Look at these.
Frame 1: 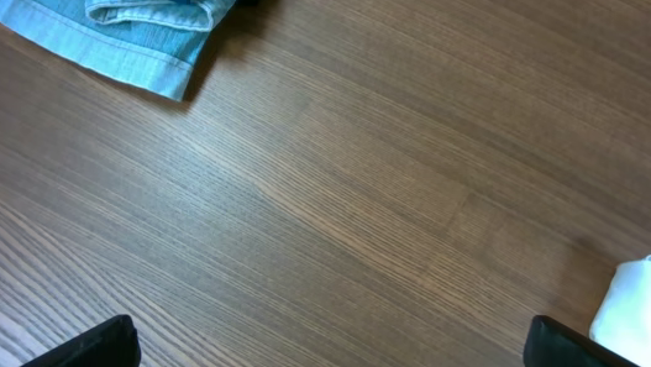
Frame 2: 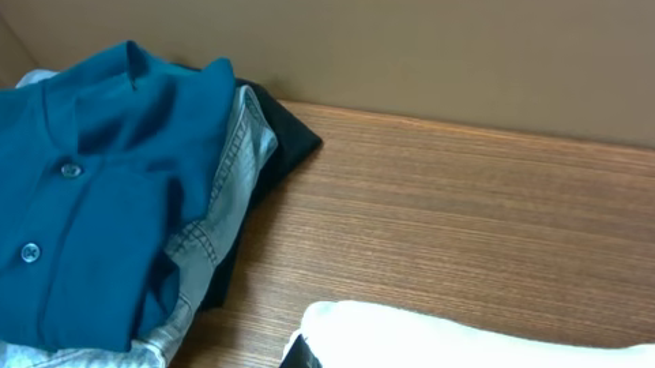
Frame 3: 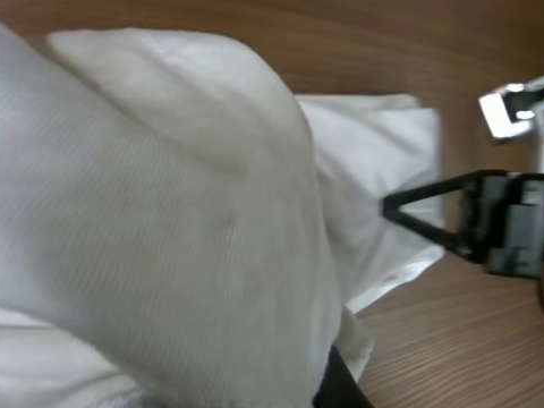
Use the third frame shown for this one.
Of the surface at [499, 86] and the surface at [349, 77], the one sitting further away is the surface at [499, 86].
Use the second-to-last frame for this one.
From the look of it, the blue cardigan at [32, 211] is 284 mm from the camera.
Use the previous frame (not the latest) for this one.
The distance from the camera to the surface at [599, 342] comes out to 285 mm.
